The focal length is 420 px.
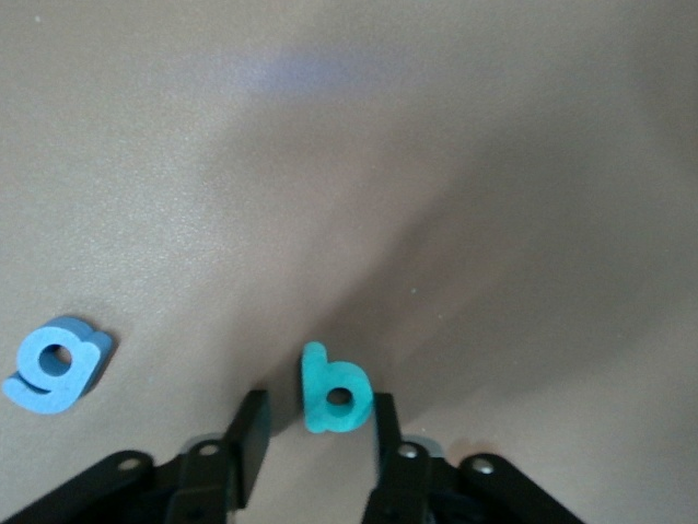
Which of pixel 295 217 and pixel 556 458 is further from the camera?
pixel 556 458

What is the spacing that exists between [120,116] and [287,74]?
0.054m

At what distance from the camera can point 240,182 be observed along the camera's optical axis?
13.9 cm

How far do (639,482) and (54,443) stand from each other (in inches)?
9.13

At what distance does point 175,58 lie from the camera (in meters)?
0.130

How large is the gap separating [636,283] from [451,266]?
0.232ft

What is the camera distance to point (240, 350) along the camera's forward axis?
15.1 centimetres

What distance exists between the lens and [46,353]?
5.64 inches

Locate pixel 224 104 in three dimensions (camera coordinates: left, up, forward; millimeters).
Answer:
(39, 50, 134)

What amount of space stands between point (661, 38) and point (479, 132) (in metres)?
0.066

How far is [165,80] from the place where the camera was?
0.131 metres

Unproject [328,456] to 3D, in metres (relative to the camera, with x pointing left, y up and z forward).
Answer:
(0.008, -0.075, 0.163)

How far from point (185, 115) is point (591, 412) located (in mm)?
185

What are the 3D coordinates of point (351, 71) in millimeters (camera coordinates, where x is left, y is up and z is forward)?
(-1, 60, 134)

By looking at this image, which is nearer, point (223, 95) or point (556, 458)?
point (223, 95)

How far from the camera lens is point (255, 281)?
146 millimetres

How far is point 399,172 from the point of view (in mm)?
141

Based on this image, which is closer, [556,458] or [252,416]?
[252,416]

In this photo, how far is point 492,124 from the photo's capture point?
0.140 m

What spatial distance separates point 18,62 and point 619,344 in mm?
226

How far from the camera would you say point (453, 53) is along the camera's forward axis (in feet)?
0.441
